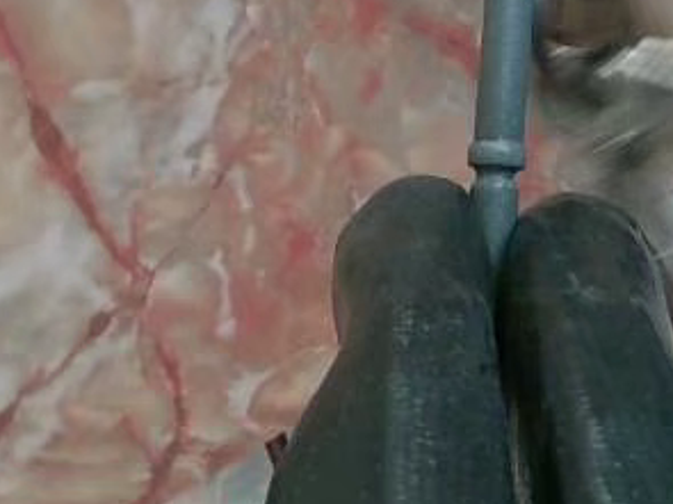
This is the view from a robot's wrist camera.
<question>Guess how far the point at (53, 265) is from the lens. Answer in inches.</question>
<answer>Its depth is about 24.5 in.</answer>
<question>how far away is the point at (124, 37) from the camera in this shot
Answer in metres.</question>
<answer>It's about 0.566 m away.</answer>
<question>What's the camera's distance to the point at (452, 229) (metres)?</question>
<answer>0.089 m from the camera.</answer>
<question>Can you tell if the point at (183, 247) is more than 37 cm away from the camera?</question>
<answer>Yes</answer>
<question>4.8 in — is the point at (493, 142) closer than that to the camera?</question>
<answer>Yes</answer>
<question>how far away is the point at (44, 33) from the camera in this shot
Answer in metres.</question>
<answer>Looks like 0.541 m.</answer>
